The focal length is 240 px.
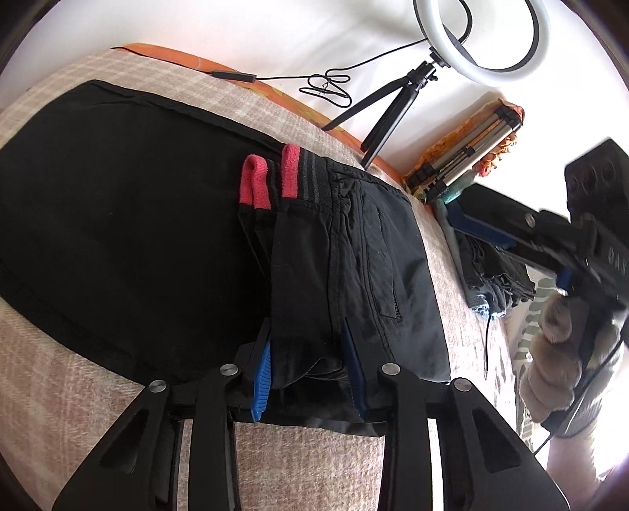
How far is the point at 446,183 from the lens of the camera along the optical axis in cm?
39.7

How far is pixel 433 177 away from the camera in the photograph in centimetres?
41.3

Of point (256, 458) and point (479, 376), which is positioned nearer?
point (256, 458)

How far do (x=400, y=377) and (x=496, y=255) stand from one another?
41.7cm

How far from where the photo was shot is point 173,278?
0.384 ft

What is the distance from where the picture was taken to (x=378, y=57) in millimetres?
288

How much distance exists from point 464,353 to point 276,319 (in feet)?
1.052

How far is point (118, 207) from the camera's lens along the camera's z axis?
11.0cm

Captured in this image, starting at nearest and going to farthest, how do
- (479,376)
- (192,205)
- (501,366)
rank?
(192,205)
(479,376)
(501,366)

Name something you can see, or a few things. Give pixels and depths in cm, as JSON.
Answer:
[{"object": "bed", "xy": [315, 464], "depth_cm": 11.1}]

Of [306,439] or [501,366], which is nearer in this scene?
[306,439]

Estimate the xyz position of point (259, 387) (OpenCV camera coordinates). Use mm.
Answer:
(-18, 45, 74)

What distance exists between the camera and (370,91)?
13.58 inches

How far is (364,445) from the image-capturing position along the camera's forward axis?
0.136m

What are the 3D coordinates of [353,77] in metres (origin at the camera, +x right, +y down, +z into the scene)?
(0.074, -0.317, 0.327)

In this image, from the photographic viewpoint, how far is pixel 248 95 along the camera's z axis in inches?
10.62

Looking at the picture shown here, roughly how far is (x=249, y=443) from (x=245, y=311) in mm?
78

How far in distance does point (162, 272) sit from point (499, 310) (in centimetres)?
55.8
